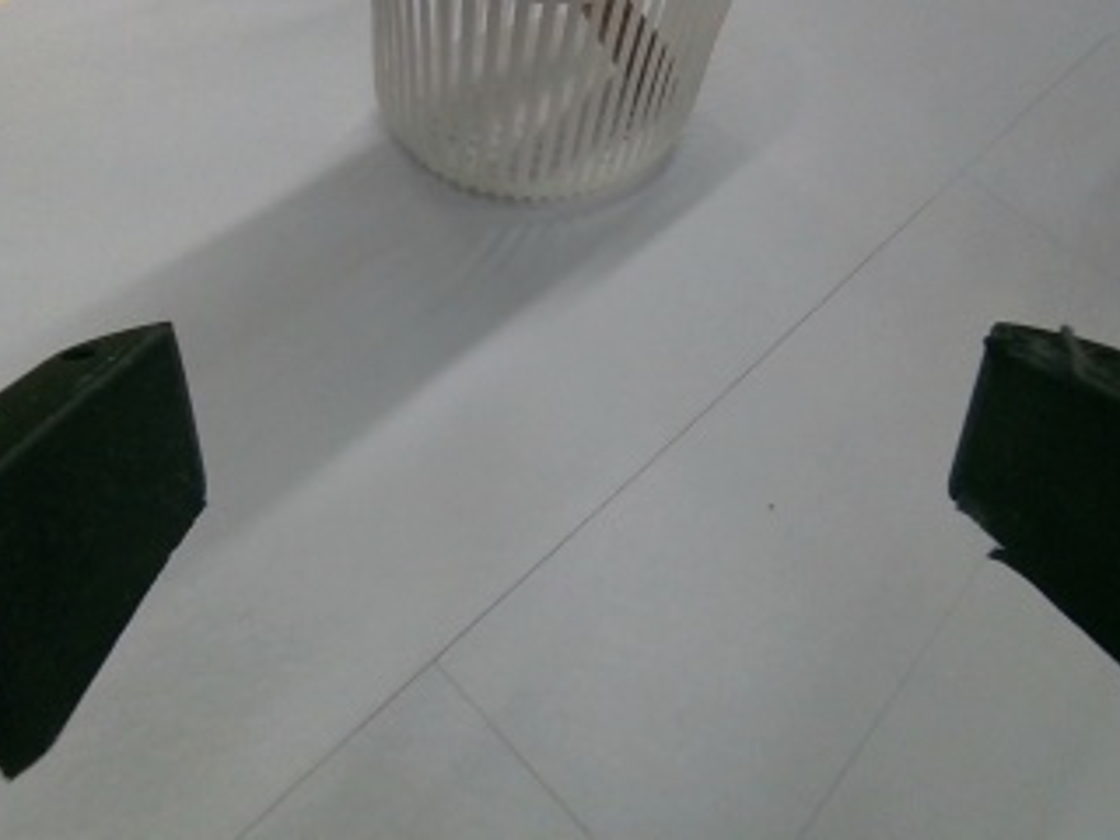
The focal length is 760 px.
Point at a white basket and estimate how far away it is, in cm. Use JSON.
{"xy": [537, 89], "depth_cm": 23.6}
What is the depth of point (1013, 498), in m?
0.08
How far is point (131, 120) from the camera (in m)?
0.27
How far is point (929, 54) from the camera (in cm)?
37.3
